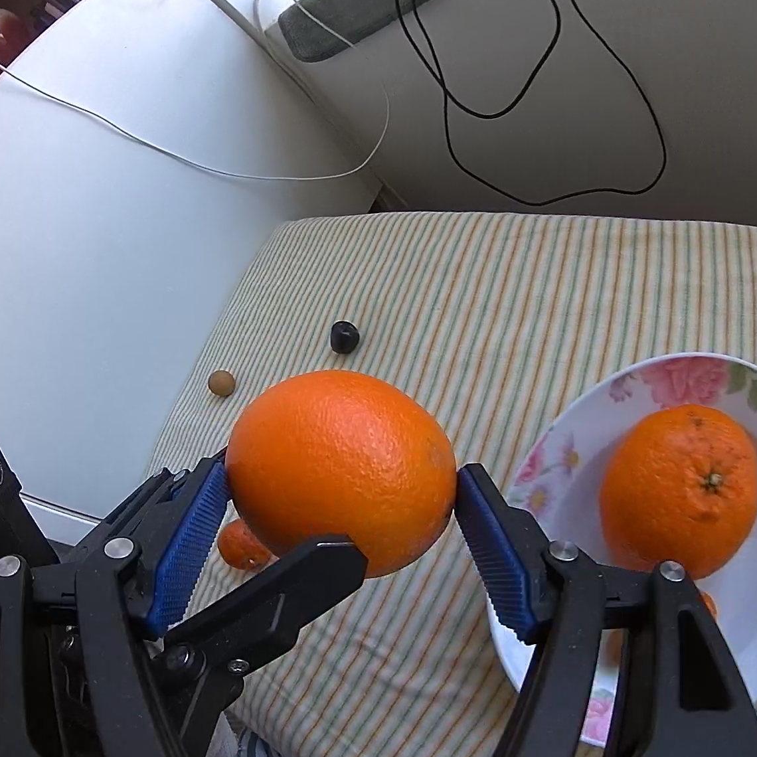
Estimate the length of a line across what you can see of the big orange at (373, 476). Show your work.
Actual size ~ 6.3 cm
Opposite edges: (229, 442), (454, 496)
Size in pixels = sqrt((454 - 229)**2 + (496 - 442)**2) = 231 px
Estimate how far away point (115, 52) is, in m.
0.305
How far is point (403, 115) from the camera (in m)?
0.436
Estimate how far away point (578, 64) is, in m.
0.256
